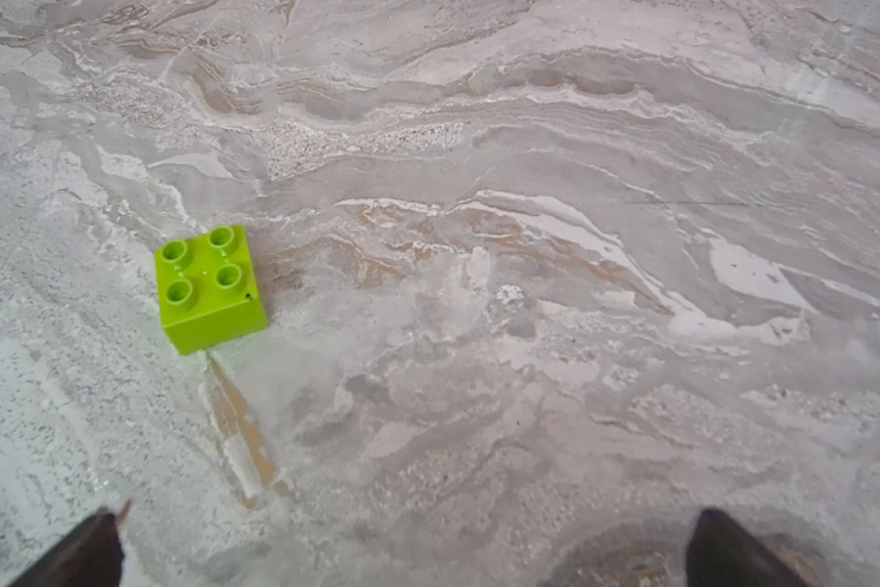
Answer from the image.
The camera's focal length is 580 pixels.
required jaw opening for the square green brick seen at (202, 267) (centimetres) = 3.2
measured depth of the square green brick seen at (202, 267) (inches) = 7.9
